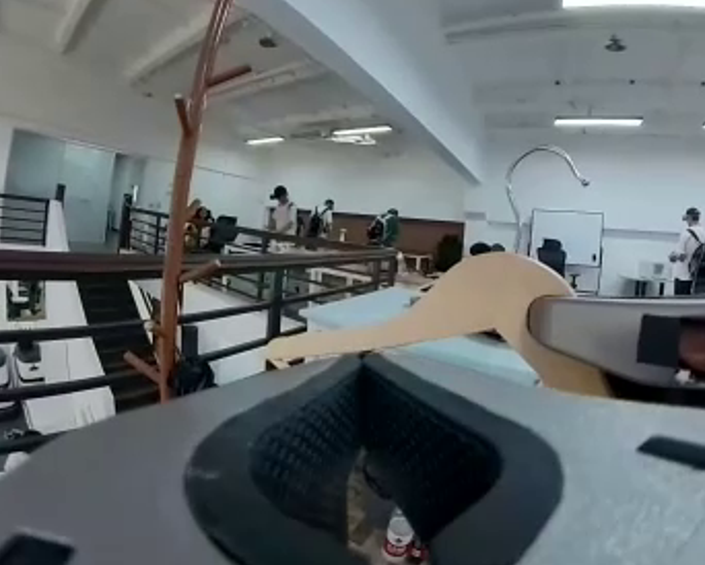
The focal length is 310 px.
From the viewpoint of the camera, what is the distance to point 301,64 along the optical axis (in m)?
3.888

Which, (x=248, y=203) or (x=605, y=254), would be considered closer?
(x=605, y=254)

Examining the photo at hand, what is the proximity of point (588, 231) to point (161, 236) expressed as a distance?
7591mm

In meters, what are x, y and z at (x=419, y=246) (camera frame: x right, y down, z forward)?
(1.326, -0.687, 6.091)

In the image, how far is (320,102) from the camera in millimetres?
5100

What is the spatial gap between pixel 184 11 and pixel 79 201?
14.300ft

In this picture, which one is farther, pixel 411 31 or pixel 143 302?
pixel 143 302

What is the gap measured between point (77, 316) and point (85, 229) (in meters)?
3.142

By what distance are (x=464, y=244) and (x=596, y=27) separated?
4.145m

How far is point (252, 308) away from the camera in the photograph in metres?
1.489

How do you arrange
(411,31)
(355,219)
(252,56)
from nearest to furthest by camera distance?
(411,31), (252,56), (355,219)

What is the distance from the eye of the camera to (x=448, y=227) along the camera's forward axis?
19.059 ft

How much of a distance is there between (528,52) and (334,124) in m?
3.835

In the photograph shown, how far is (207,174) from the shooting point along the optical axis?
5.938m

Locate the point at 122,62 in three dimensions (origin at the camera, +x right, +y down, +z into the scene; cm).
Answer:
(-411.2, -356.1, 381.4)

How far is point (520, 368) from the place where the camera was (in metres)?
1.128

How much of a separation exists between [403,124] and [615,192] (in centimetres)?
447.7

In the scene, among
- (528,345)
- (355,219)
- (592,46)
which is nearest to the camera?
(528,345)

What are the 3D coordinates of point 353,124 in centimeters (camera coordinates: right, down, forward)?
(1.4, -307.3, 557.7)

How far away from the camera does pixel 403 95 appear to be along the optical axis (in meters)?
2.245

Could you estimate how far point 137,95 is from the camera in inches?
185.35

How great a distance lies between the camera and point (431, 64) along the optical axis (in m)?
2.665

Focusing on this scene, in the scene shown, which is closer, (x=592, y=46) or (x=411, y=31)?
(x=411, y=31)
